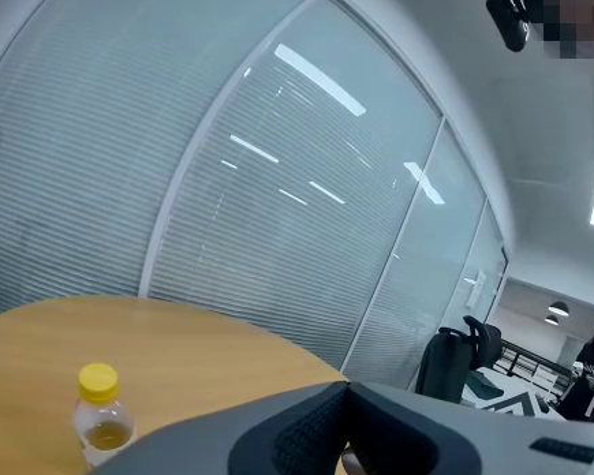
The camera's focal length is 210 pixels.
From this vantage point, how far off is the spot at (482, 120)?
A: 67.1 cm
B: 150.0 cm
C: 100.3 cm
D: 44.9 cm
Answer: B
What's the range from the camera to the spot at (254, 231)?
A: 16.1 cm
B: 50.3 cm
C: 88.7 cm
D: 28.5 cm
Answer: C
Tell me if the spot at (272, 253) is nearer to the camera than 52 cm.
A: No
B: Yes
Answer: A
